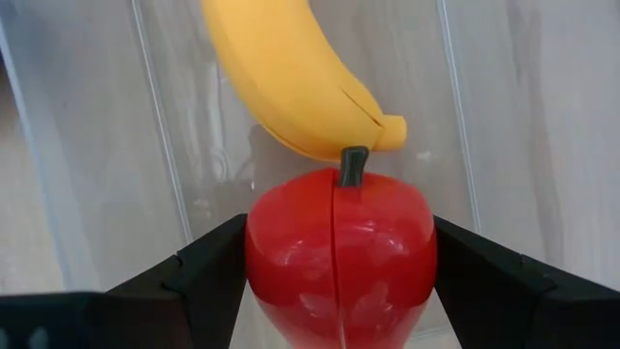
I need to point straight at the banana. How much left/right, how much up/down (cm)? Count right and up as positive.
(-1.0, 4.5)
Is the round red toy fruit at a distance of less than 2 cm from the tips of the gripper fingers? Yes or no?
No
